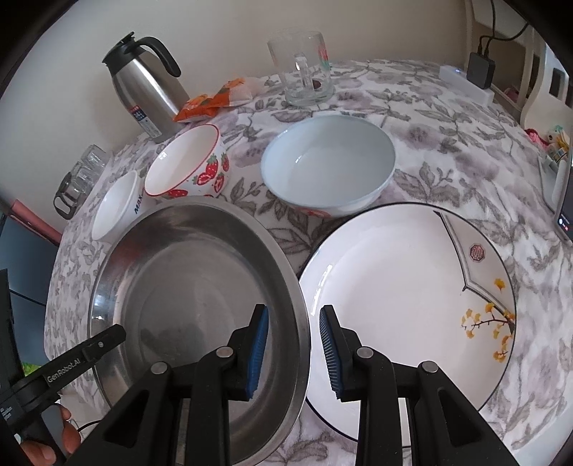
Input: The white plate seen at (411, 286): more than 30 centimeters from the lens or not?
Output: no
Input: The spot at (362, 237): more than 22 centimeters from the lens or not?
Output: no
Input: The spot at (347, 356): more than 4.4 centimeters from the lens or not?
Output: yes
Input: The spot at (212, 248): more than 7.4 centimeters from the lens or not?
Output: yes
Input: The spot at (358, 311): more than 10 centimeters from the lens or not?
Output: yes
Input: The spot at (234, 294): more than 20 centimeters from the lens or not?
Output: no
